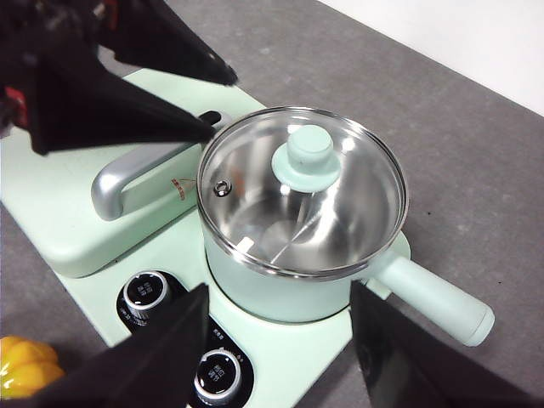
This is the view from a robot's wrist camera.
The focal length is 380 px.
1. need the TCP aimed at the glossy yellow ribbed toy pumpkin, camera frame up or down?
down
2. How far forward, along the gripper's axis, is the glossy yellow ribbed toy pumpkin from the tips of the jaws? Report lengths in centimeters. Number only.
11.6
3. Left or right: which way must the jaws travel to line up with the lid @ (335, 212)?
right
4. Checking alignment with the glossy yellow ribbed toy pumpkin: does the arm go left or right?
left
5. How far must the end effector move forward until its tips are level with the lid @ (335, 212)? Report lengths in centimeters. Number only.
21.1
